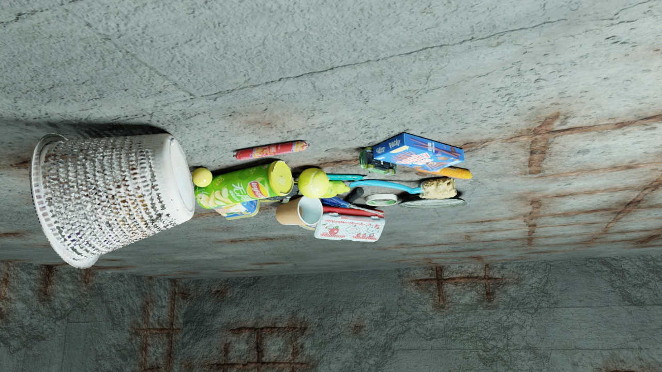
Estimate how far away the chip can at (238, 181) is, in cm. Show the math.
Edges: (195, 195), (292, 175)
Physical span parallel to the image plane ≈ 20.7 cm
Span in pixels = sqrt((292 - 195)^2 + (195 - 175)^2) = 99 px
Focal length ≈ 470 px
Distance = focal length * physical span / span in pixels = 470 * 20.7 / 99 = 98.3 cm
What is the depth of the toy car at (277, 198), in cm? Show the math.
Edges: (261, 202), (296, 182)
Physical span parallel to the image plane ≈ 9.1 cm
Span in pixels = sqrt((296 - 261)^2 + (202 - 182)^2) = 40 px
Distance = focal length * physical span / span in pixels = 470 * 9.1 / 40 = 106.9 cm
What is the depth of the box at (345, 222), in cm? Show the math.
Edges: (317, 222), (383, 228)
Physical span parallel to the image plane ≈ 18.2 cm
Span in pixels = sqrt((383 - 317)^2 + (228 - 222)^2) = 66 px
Distance = focal length * physical span / span in pixels = 470 * 18.2 / 66 = 129.6 cm
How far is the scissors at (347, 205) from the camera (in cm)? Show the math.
Edges: (320, 199), (382, 212)
Physical span parallel to the image plane ≈ 16.3 cm
Span in pixels = sqrt((382 - 320)^2 + (212 - 199)^2) = 63 px
Distance = focal length * physical span / span in pixels = 470 * 16.3 / 63 = 121.6 cm
